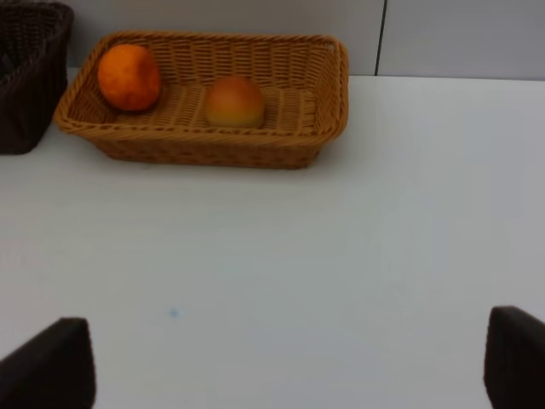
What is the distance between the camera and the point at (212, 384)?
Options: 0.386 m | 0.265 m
0.386 m

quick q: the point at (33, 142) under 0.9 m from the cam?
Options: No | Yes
Yes

